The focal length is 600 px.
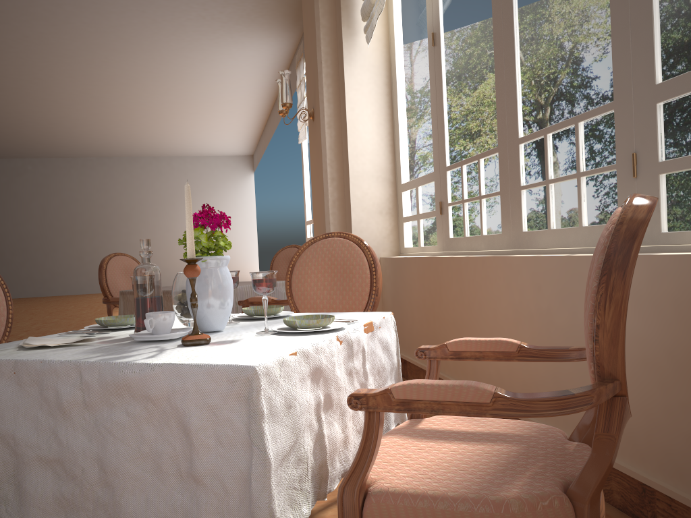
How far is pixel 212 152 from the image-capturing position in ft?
58.3

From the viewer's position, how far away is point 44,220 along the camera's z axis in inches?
681

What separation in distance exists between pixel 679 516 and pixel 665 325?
20.5 inches

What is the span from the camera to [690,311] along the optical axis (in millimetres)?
1550

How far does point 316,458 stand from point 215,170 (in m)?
18.0

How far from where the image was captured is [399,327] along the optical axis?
13.1 feet

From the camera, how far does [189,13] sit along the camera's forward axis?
7.64 metres

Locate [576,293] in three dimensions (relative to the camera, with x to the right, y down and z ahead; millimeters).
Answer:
(785, 93, 2032)

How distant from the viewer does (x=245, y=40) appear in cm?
869

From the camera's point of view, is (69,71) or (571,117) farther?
(69,71)

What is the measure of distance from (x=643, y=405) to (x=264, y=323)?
113 centimetres

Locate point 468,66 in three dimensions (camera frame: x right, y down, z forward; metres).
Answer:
(0.64, -1.04, 3.12)

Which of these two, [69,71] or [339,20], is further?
[69,71]

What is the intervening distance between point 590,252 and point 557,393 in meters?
1.38

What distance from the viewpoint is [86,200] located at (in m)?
17.5

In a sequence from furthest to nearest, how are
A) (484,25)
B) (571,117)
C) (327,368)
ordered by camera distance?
(484,25)
(571,117)
(327,368)

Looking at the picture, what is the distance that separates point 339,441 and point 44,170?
18513 mm

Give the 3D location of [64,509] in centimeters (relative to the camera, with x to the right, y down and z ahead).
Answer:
(-52, 45, 111)

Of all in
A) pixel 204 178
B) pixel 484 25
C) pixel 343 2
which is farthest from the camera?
pixel 204 178

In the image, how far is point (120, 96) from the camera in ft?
37.1

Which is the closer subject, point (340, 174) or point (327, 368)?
point (327, 368)

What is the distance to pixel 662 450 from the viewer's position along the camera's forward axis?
167 cm

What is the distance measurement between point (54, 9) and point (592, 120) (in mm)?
7312
